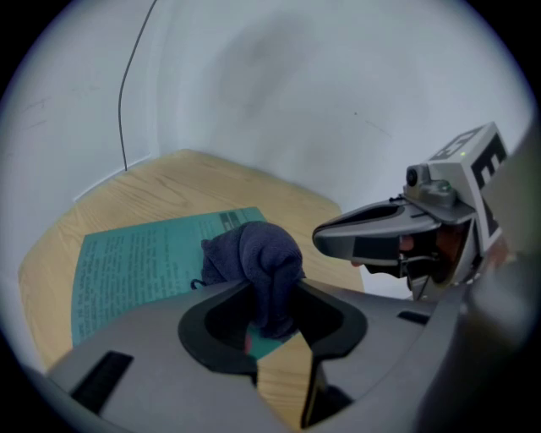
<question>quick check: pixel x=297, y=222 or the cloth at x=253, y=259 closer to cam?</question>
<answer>cloth at x=253, y=259</answer>
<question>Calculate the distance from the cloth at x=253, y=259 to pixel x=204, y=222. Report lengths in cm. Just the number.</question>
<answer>9.6</answer>
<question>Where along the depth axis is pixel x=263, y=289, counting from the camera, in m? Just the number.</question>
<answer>0.087</answer>
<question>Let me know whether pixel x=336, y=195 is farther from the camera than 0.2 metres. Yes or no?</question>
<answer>yes</answer>
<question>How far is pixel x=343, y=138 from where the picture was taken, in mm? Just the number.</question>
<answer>301</answer>
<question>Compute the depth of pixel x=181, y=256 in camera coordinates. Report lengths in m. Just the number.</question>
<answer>0.113</answer>
